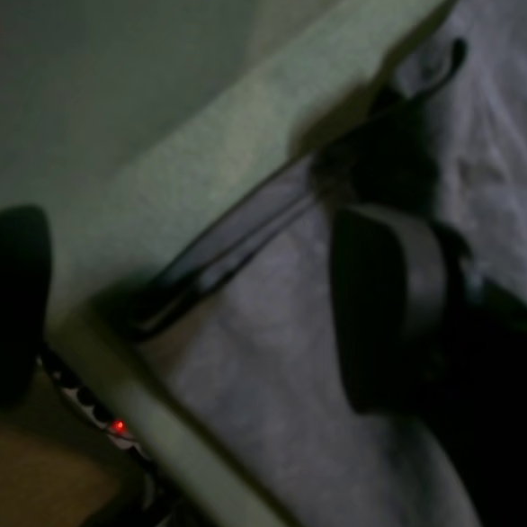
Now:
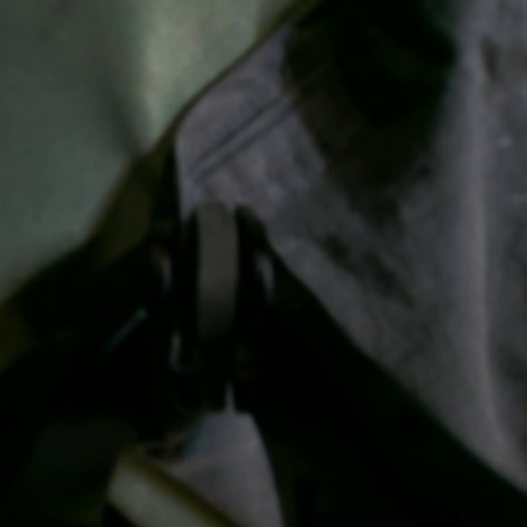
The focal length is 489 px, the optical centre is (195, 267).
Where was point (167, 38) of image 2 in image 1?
[235, 152]
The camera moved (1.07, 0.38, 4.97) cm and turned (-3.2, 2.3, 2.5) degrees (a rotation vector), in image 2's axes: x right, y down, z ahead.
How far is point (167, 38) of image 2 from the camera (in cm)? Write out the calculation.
In image 1: (235, 152)
Lens distortion: small
Corrected for the turn = (235, 152) rotated by (3.2, -2.3, -2.5) degrees = (210, 122)
Shift in y = 122 - 38 = 84 px
Pixels from centre = 122 - 267 = -145 px
Depth = (focal length * move down - pixels from centre * move ahead) / shift = (489 * 0.38 - (-145) * 4.97) / 84 = (185.82 - (-720.65)) / 84 = 906.47 / 84 = 10.8 cm
